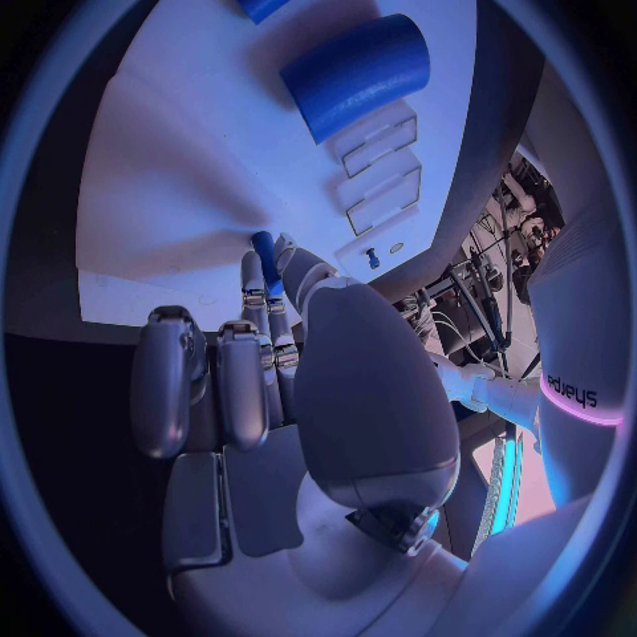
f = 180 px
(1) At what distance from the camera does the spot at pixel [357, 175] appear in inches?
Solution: 4.2 inches.
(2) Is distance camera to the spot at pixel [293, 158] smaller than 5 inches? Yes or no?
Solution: Yes.
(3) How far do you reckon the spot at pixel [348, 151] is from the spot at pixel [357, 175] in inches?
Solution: 0.7 inches.
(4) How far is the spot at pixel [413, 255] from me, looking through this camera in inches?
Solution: 12.0 inches.
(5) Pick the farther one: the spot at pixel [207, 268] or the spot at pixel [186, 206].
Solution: The spot at pixel [207, 268].
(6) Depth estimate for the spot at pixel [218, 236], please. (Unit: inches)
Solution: 4.9 inches.
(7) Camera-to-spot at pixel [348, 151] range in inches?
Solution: 3.6 inches.
